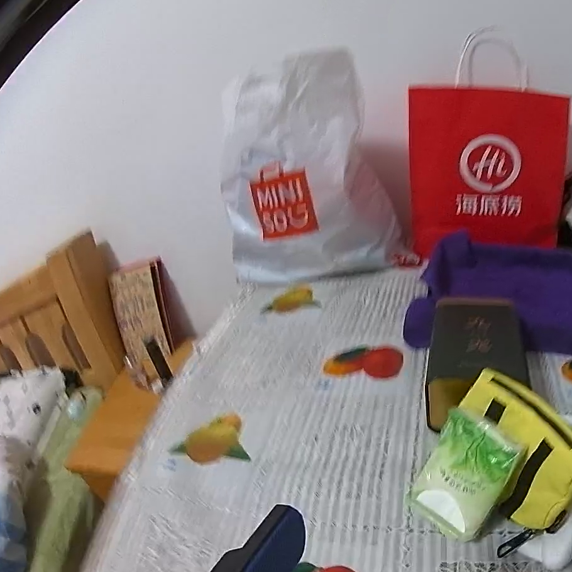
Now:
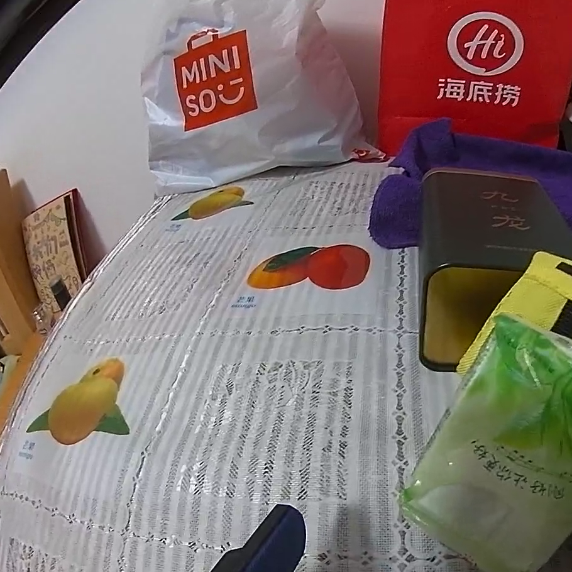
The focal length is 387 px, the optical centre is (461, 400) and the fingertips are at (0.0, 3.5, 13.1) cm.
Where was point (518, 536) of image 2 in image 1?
[460, 516]
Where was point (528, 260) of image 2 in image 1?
[478, 375]
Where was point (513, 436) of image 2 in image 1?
[455, 465]
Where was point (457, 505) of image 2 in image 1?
[432, 500]
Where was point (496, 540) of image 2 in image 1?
[451, 519]
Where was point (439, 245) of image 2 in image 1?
[435, 364]
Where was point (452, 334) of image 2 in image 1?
[445, 412]
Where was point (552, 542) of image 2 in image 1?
[476, 521]
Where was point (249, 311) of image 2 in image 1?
[326, 391]
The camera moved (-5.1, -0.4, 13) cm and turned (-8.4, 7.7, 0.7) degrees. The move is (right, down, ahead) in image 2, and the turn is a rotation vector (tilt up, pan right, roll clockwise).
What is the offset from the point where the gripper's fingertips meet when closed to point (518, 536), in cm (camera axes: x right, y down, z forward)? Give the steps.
Same point in image 1: (460, 516)
Lens distortion: small
Without the rotation = (460, 516) rotated by (8.4, -7.7, -0.7) degrees = (409, 457)
Parallax in x = 409 − 518 = -109 px
Pixels from centre = 409 − 461 = -52 px
Depth = (focal length × move right − pixels from centre × move ahead) ÷ parallax = (387 × (-5.1) − (-52) × 13) ÷ (-109) = (-1973.7 − (-676)) ÷ (-109) = -1297.7 ÷ (-109) = 11.9 cm
Right of the camera ≈ 1.8 cm
Down from the camera ≈ 4.4 cm
From the fingertips = (right, down, depth) − fingertips = (1.8, 4.4, 11.9) − (0.0, 3.5, 13.1) = (1.8, 0.9, -1.2) cm
Is that point where the fingertips would close? yes
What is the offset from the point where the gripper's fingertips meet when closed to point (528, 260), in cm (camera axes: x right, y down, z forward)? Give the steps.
Same point in image 1: (478, 375)
Lens distortion: small
Without the rotation = (478, 375) rotated by (8.4, -7.7, -0.7) degrees = (425, 317)
Parallax in x = 425 − 528 = -103 px
Pixels from centre = 425 − 461 = -36 px
Depth = (focal length × move right − pixels from centre × move ahead) ÷ parallax = (387 × (-5.1) − (-36) × 13) ÷ (-103) = (-1973.7 − (-468)) ÷ (-103) = -1505.7 ÷ (-103) = 14.6 cm
Right of the camera ≈ 2.7 cm
Down from the camera ≈ -5.6 cm
From the fingertips = (right, down, depth) − fingertips = (2.7, -5.6, 14.6) − (0.0, 3.5, 13.1) = (2.7, -9.1, 1.5) cm
Is that point where the fingertips would close? no
